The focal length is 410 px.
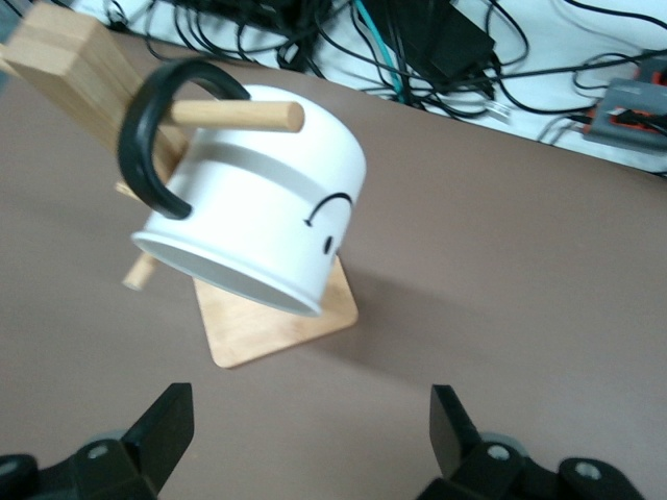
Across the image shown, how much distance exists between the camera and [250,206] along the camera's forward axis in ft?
0.544

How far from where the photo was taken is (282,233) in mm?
170

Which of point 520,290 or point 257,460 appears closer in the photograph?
point 257,460

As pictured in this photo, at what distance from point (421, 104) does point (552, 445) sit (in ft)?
1.350

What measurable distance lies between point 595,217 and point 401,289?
0.236m

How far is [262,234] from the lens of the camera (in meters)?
0.166

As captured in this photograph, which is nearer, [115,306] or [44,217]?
[115,306]

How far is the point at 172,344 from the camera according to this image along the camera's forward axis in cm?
44.2

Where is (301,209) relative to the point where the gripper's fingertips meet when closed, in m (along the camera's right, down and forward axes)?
(-0.005, -0.081, 0.010)

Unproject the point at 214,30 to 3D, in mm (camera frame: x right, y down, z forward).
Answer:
(-173, -316, 565)

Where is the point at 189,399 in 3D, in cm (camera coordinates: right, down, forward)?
(-5.5, 5.4, 14.9)

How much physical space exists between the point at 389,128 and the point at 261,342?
298 millimetres

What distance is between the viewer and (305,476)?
39.6cm

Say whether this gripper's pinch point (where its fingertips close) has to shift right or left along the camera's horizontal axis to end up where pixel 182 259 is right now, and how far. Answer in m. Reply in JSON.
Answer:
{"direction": "left", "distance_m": 0.065}

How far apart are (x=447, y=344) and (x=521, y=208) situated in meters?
0.179

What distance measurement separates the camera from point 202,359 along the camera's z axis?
435 mm

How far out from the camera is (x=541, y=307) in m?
0.430

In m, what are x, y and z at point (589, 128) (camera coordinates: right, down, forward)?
(0.298, -0.149, 0.473)

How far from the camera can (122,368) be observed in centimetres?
43.8

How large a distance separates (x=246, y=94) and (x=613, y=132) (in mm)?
470

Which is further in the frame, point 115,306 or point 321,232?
point 115,306

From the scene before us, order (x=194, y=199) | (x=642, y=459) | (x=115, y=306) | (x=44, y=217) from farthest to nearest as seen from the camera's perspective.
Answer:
(x=44, y=217)
(x=115, y=306)
(x=642, y=459)
(x=194, y=199)

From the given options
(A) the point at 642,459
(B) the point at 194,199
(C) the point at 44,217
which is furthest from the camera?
(C) the point at 44,217

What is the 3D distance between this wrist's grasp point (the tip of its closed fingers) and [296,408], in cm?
27.1

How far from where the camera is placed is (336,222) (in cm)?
19.1

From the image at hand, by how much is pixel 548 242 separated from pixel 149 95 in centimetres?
43.4

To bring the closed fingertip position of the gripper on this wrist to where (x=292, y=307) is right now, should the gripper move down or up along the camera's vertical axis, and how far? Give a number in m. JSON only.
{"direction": "up", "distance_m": 0.035}
